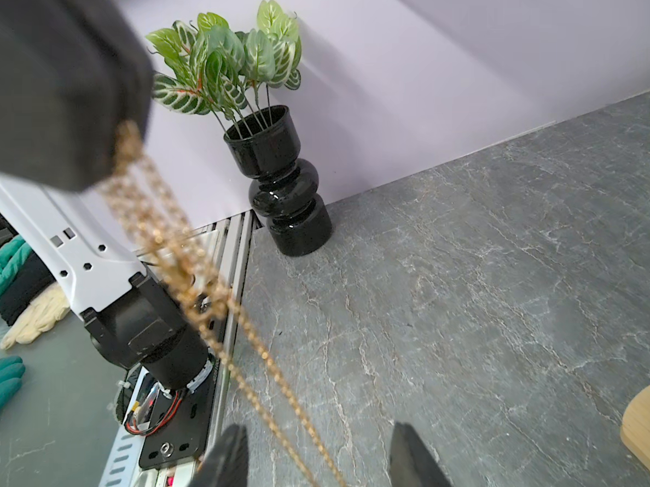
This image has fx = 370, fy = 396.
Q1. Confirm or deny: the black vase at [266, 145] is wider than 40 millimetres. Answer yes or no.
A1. yes

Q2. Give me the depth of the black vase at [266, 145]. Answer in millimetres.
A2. 444 millimetres

